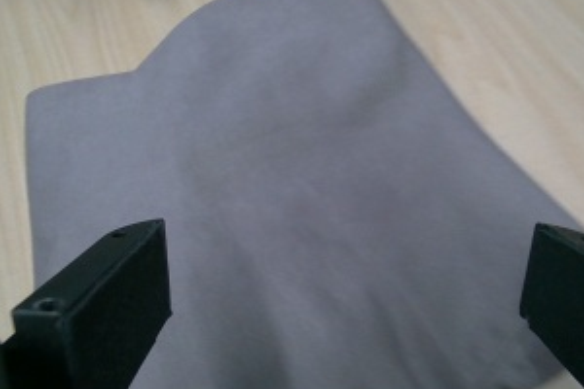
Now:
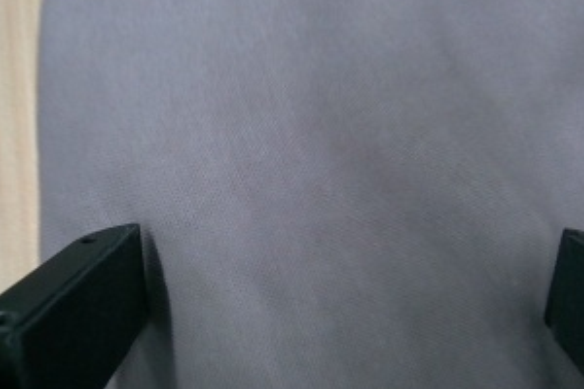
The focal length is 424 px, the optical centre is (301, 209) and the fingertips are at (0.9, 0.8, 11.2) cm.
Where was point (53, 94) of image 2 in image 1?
[36, 164]
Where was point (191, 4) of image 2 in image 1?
[124, 98]
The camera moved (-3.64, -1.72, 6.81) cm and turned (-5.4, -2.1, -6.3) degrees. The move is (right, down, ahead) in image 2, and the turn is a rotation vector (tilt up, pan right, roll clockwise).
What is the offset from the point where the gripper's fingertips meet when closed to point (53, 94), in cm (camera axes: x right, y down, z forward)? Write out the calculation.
Same point in image 1: (36, 164)
Lens distortion: small
Without the rotation = (36, 164) rotated by (5.4, 2.1, 6.3) degrees = (61, 97)
Parallax in x = 61 - 53 = 8 px, too small to triangulate
Depth: about 13.2 cm
Right of the camera = (x - centre x) * depth / focal length = (53 - 301) * 13.2 / 424 = -7.7 cm
Down from the camera = (y - centre y) * depth / focal length = (94 - 209) * 13.2 / 424 = -3.6 cm
From the fingertips = (right, down, depth) - fingertips = (-7.7, -3.6, 13.2) - (0.9, 0.8, 11.2) = (-8.6, -4.4, 2.0) cm
Between the fingers? no
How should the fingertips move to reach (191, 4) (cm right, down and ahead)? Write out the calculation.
Same point in image 1: (124, 98)
Lens distortion: small
Without the rotation = (124, 98) rotated by (5.4, 2.1, 6.3) degrees = (152, 38)
Parallax in x = 152 - 191 = -39 px
Pixels from centre = 152 - 301 = -149 px
Depth = (focal length * move right - pixels from centre * move ahead) / parallax = (424 * (-3.64) - (-149) * 6.81) / (-39) = (-1543.36 - (-1014.69)) / (-39) = -528.67 / (-39) = 13.6 cm
Right of the camera = (x - centre x) * depth / focal length = (191 - 301) * 13.6 / 424 = -3.5 cm
Down from the camera = (y - centre y) * depth / focal length = (4 - 209) * 13.6 / 424 = -6.6 cm
From the fingertips = (right, down, depth) - fingertips = (-3.5, -6.6, 13.6) - (0.9, 0.8, 11.2) = (-4.4, -7.4, 2.4) cm
Between the fingers? no
